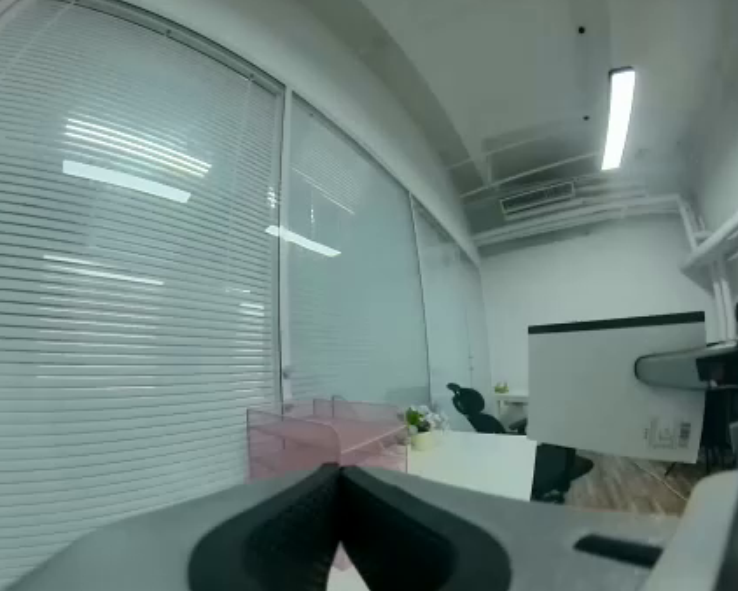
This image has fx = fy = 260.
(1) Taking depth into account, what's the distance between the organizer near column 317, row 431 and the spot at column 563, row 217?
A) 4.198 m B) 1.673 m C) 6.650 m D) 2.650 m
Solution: A)
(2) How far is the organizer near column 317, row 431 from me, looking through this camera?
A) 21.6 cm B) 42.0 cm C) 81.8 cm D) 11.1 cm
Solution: B)
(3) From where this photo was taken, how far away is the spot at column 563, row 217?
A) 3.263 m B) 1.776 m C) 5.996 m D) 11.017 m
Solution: A)
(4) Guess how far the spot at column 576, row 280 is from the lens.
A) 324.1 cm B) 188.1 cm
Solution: A)
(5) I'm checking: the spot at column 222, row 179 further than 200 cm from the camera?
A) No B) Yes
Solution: A)
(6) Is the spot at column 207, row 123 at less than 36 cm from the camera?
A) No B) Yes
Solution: A)
